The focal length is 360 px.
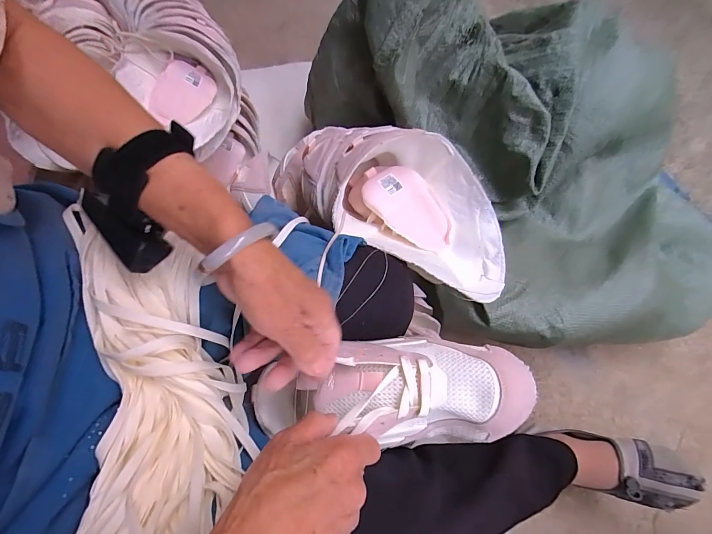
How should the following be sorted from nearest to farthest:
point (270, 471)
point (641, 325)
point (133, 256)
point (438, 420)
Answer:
point (270, 471), point (133, 256), point (438, 420), point (641, 325)

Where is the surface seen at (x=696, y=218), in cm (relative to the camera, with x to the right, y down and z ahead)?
(68.9, -9.8, 72.6)

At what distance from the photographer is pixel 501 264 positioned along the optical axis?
42.2 cm

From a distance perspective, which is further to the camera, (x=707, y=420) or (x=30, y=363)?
(x=707, y=420)

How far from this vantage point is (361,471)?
0.243 meters

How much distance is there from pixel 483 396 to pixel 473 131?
19.83 inches

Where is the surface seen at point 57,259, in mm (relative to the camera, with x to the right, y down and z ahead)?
(-238, -6, 286)

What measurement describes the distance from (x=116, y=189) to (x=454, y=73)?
534 mm

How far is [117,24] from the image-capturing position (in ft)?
2.190

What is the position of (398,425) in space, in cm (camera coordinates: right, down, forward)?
(3.8, 14.0, 31.6)

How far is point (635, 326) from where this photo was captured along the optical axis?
0.552 m

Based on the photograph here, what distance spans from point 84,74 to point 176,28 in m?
0.468

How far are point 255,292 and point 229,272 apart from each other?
0.084 ft

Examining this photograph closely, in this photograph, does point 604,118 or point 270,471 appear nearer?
point 270,471

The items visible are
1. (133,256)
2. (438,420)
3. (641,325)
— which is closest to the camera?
(133,256)

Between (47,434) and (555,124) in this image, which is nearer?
(47,434)

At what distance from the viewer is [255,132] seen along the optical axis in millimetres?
819

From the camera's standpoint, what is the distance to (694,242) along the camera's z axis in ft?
2.289

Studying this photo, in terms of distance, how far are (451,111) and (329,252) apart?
0.428 m

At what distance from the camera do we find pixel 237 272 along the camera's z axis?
9.08 inches

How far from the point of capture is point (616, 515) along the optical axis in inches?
22.92

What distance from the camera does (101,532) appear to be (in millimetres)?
233

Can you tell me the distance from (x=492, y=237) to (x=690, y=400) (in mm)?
592
